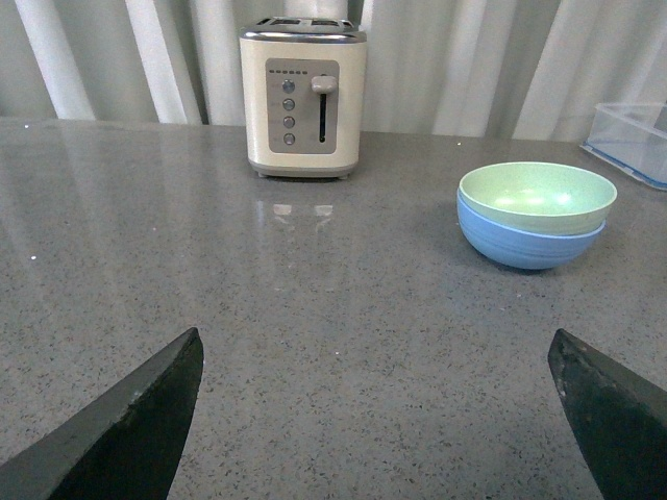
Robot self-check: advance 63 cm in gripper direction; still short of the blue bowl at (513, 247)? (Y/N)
N
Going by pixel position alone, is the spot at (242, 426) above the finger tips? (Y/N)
N.
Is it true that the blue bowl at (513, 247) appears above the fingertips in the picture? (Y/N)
Y.
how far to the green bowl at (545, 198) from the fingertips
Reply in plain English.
42.7 cm from the fingertips.
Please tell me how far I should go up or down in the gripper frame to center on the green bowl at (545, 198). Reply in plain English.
For the arm to point straight at the green bowl at (545, 198), its up/down shift in the gripper frame is 10.3 cm down.
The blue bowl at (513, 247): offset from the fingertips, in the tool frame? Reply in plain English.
The hand-frame displacement from the fingertips to the blue bowl at (513, 247) is 15.6 cm to the right, 11.3 cm down and 25.3 cm forward.
